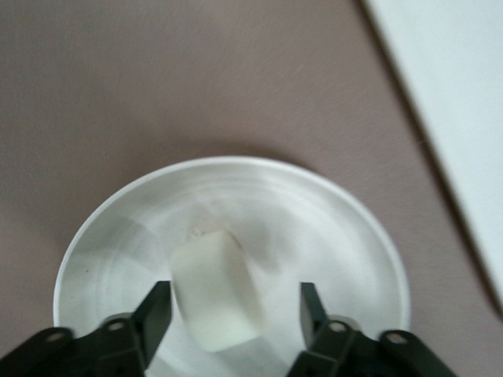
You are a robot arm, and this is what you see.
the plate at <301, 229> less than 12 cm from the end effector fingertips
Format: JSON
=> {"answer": true}
